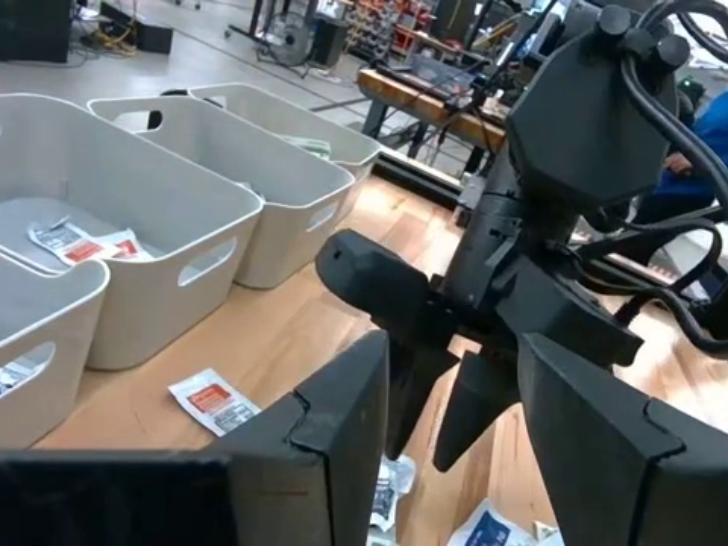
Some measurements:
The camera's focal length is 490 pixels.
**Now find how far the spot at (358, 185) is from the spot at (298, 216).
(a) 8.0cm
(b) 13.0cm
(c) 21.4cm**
c

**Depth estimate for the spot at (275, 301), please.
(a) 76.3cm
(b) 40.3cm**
b

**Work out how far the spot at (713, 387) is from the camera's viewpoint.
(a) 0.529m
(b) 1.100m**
a

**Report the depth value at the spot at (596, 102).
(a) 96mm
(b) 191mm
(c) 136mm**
b

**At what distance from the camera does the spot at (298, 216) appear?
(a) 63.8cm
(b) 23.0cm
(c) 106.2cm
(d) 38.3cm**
d

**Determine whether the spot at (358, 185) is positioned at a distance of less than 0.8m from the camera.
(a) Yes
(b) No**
a

